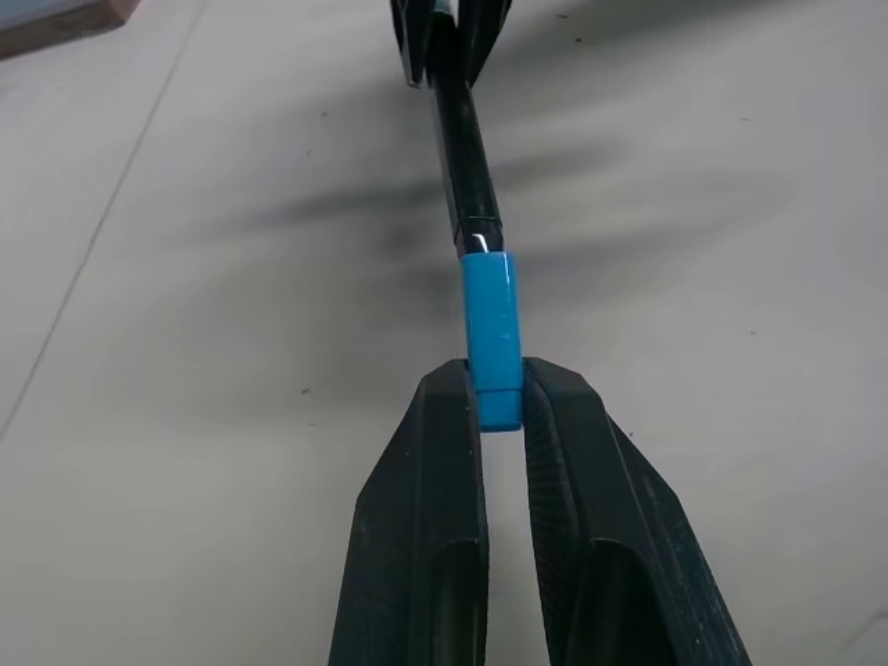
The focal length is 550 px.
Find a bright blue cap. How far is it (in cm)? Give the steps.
Location: (493, 333)
Opposite edges: (487, 251), (500, 430)
Size in pixels = √((500 − 487)² + (430 − 251)²) = 179 px
Physical size ≈ 3.4 cm
Distance = focal length × physical size ÷ size in pixels = 550 × 3.4 ÷ 179 = 10.4 cm
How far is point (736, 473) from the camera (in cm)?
12.6
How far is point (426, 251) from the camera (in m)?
0.188
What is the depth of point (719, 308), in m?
0.149
